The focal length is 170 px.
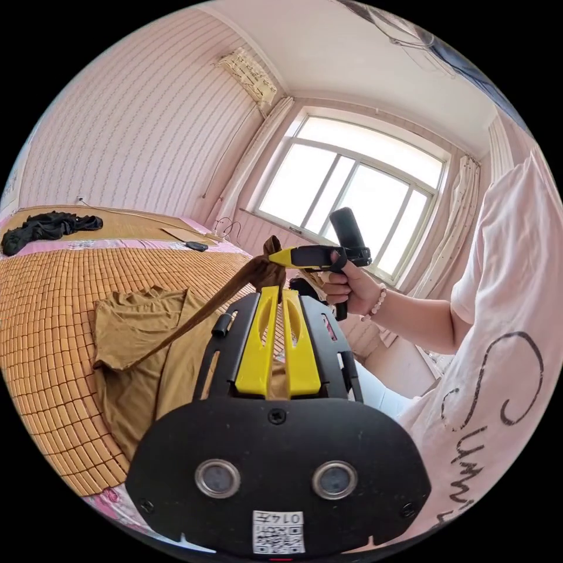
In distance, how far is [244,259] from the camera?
138.5 cm

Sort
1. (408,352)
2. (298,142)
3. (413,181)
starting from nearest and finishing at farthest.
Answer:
(408,352), (413,181), (298,142)

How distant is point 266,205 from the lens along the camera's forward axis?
2.253 metres

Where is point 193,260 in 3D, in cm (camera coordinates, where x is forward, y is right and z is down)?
(89.3, -53.8, -16.1)

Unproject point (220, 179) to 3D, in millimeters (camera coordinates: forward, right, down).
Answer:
(1934, -889, -1526)

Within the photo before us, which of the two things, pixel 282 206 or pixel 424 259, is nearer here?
pixel 424 259

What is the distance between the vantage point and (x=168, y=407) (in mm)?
224

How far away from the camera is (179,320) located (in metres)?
0.455

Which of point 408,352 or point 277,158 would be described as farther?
point 277,158

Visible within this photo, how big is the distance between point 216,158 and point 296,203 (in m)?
1.261

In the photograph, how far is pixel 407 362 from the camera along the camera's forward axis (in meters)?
1.070

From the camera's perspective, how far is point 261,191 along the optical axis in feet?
7.194

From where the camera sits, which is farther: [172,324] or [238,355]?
[172,324]

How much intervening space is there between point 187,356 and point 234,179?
2.373 m

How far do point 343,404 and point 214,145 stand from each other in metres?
2.526

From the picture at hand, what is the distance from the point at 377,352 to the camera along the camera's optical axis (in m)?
1.642

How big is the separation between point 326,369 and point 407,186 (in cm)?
243.4

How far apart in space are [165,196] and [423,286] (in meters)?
2.954

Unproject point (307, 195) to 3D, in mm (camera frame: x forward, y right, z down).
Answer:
(2017, 311, -1240)

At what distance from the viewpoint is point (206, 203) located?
2013 millimetres

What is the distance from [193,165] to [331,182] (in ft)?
5.785

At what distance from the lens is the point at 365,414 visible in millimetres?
44

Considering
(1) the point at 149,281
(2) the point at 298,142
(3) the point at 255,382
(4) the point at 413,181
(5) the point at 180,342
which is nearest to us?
(3) the point at 255,382
